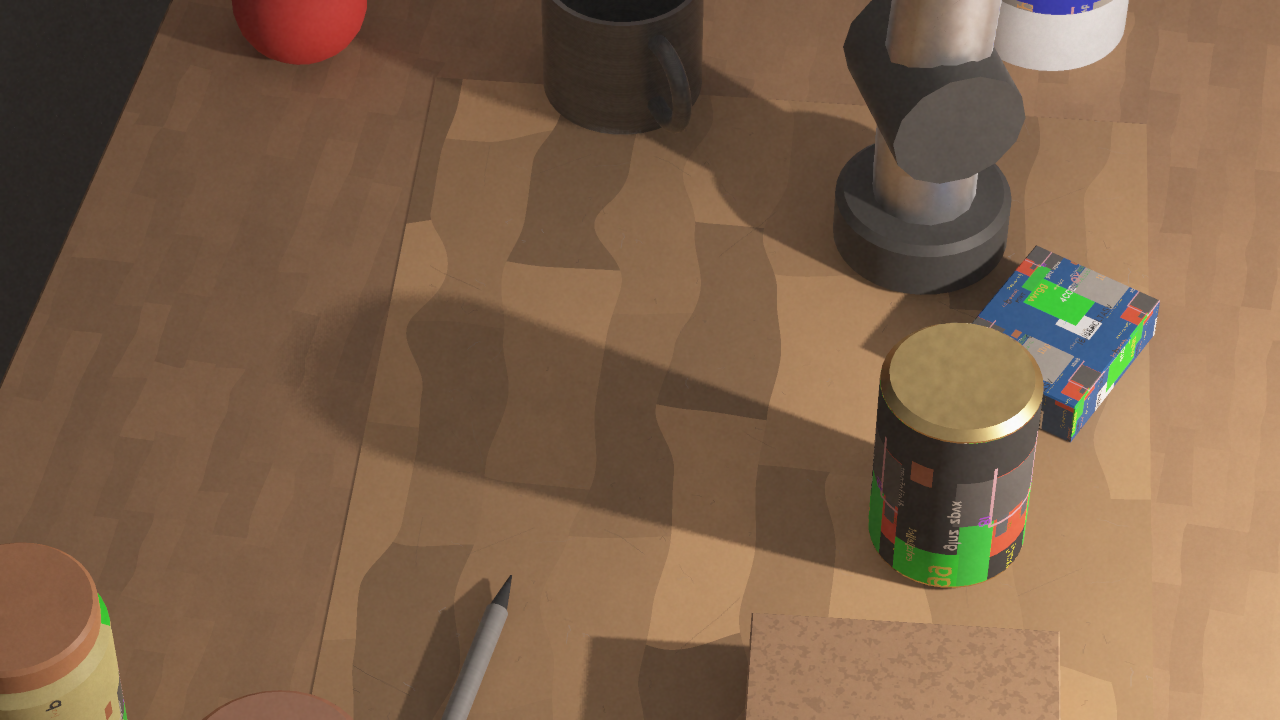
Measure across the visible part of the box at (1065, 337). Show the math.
Physical size ≈ 7.5 cm
Opposite edges: (1001, 288), (1119, 379)
Size in pixels = √((1119 - 1001)² + (379 - 288)²) = 149 px
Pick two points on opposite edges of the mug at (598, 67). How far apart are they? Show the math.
Physical size ≈ 8.4 cm
Opposite edges: (543, 67), (701, 67)
Size in pixels = 701 - 543 = 158 px
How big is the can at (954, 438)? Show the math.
Physical size ≈ 12.6 cm
Opposite edges: (935, 585), (969, 323)
Size in pixels = √((969 - 935)² + (585 - 323)²) = 264 px
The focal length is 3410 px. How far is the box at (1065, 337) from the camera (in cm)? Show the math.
Depth = focal length · physical size / size in pixels = 3410 · 7.5 / 149 = 171.6 cm
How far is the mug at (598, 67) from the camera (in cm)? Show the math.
Depth = focal length · physical size / size in pixels = 3410 · 8.4 / 158 = 181.3 cm
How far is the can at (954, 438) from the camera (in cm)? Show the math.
Depth = focal length · physical size / size in pixels = 3410 · 12.6 / 264 = 162.8 cm
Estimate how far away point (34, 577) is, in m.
1.46
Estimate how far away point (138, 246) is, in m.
1.75
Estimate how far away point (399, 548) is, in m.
1.61
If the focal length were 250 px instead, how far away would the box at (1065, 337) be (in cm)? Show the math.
Depth = focal length · physical size / size in pixels = 250 · 7.5 / 149 = 12.6 cm
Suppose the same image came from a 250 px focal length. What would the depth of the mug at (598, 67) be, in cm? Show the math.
Depth = focal length · physical size / size in pixels = 250 · 8.4 / 158 = 13.3 cm
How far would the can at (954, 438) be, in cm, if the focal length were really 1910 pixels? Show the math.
Depth = focal length · physical size / size in pixels = 1910 · 12.6 / 264 = 91.2 cm
